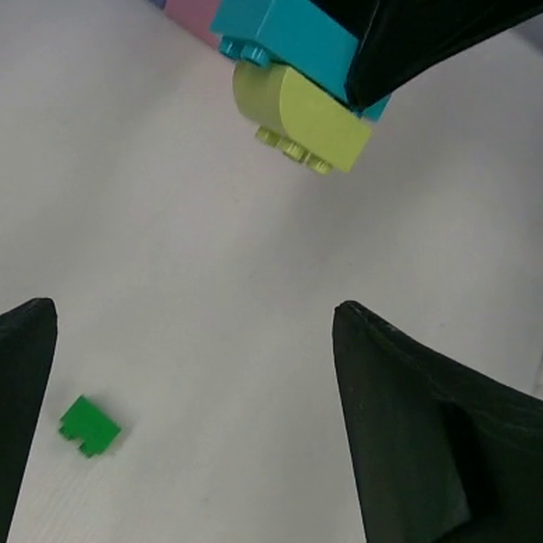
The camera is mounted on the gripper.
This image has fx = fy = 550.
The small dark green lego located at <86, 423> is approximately 0.8 inches in width.
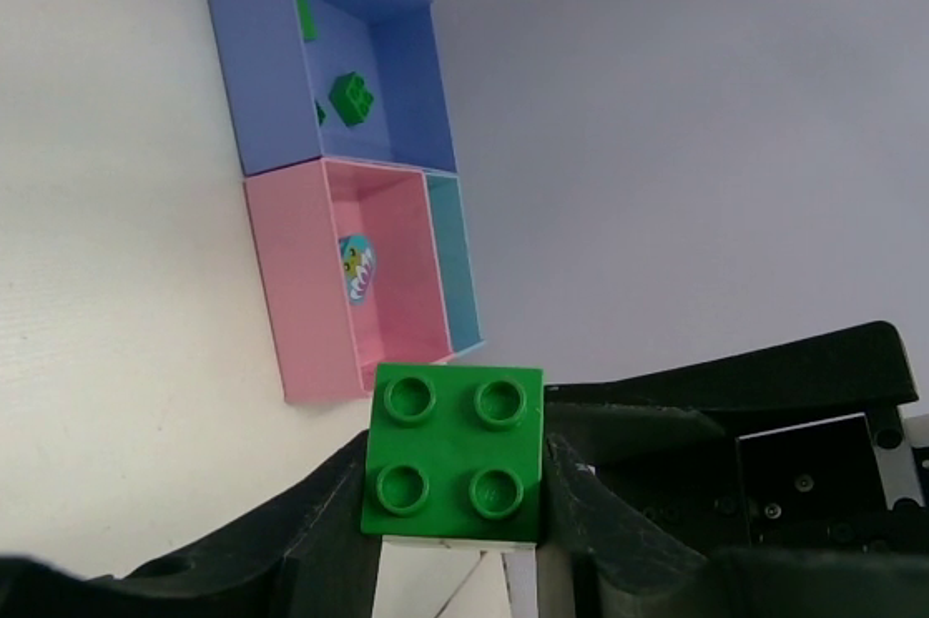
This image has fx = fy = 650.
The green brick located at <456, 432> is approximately 1.2 inches in width.
